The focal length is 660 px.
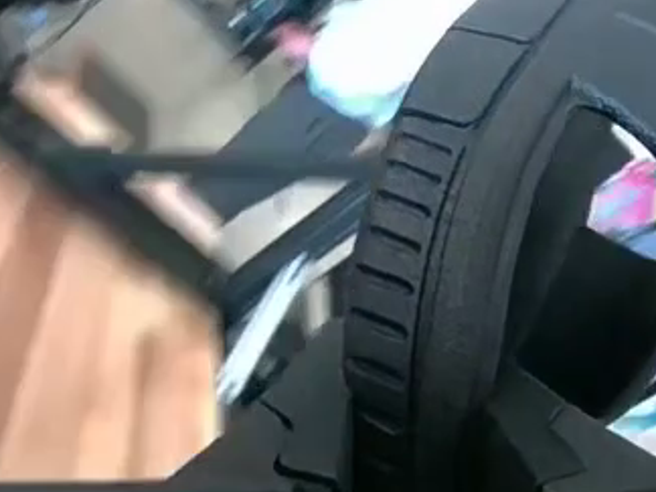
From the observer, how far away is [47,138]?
58.6 cm

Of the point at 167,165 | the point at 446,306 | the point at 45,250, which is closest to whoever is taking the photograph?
the point at 446,306

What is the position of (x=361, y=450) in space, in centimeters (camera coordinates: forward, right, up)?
(8.5, 0.4, -2.7)

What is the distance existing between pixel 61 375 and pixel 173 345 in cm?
14.4

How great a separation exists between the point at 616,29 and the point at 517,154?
27mm

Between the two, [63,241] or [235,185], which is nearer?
[63,241]

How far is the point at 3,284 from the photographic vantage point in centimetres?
46.8

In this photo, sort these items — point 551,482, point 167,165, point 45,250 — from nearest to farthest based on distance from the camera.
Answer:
point 551,482 → point 45,250 → point 167,165

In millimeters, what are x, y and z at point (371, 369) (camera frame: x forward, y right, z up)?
(84, 6, -16)

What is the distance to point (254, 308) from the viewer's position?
690mm

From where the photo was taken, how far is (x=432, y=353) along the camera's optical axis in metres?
0.081

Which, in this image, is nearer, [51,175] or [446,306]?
[446,306]

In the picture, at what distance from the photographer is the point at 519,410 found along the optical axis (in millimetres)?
73

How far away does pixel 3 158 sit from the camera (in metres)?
0.557

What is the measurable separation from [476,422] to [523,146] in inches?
1.38

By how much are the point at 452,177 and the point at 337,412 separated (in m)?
0.032

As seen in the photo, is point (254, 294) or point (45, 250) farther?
point (254, 294)

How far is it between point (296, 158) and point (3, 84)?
0.261 metres

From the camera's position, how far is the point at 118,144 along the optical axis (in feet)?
2.047

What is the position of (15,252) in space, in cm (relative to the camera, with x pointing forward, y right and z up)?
(50.0, -23.6, -0.4)

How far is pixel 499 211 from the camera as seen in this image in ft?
0.269

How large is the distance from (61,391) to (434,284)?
427 mm

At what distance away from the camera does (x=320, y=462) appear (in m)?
0.062
